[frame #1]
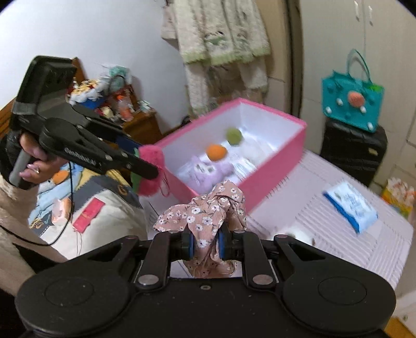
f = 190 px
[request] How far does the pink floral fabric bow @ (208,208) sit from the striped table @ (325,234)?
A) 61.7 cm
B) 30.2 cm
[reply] B) 30.2 cm
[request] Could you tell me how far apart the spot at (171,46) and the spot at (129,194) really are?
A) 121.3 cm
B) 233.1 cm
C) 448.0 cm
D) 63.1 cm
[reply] A) 121.3 cm
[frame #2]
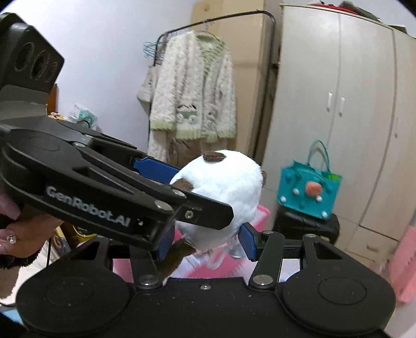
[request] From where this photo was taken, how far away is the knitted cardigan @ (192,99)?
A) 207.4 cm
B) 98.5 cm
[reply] B) 98.5 cm
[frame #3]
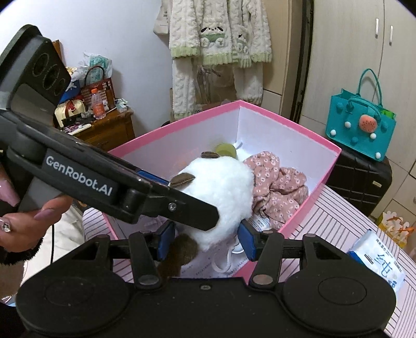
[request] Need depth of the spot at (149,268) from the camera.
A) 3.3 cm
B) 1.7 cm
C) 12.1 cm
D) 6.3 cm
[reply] D) 6.3 cm
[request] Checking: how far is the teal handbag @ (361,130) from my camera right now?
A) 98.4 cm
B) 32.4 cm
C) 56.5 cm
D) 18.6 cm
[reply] C) 56.5 cm
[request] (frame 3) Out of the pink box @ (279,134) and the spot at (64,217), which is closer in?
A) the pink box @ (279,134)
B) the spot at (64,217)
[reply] A) the pink box @ (279,134)
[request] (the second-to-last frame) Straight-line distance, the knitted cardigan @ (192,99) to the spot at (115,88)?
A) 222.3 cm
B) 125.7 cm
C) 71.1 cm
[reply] C) 71.1 cm
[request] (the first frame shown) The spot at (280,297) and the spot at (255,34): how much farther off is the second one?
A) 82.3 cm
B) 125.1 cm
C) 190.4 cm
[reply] A) 82.3 cm
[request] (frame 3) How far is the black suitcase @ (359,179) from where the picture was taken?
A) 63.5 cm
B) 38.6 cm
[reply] A) 63.5 cm
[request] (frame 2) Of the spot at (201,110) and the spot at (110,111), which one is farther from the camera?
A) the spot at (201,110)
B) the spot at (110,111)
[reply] B) the spot at (110,111)
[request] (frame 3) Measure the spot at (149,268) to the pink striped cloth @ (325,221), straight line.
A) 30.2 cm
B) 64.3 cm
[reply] A) 30.2 cm
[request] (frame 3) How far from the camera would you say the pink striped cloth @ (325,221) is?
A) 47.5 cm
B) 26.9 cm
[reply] B) 26.9 cm
